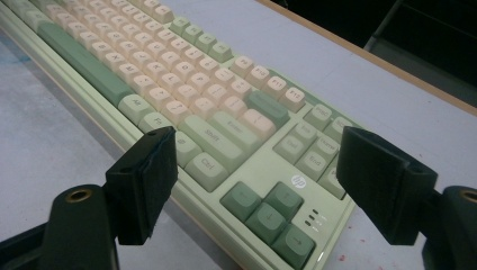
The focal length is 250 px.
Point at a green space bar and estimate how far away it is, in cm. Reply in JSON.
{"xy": [105, 81], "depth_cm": 18.1}
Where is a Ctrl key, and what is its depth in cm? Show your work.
Pixel: (204, 168)
Edges: (194, 159), (220, 183)
Span in pixels = sqrt((220 - 194)^2 + (183 - 159)^2) = 35 px
True span: about 2.2 cm
Depth = focal length * true span / span in pixels = 250 * 2.2 / 35 = 15.7 cm
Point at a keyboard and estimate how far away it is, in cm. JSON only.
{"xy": [146, 70], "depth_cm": 20.2}
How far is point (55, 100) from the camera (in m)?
0.194
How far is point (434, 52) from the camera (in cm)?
131.0
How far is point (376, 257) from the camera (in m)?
0.168
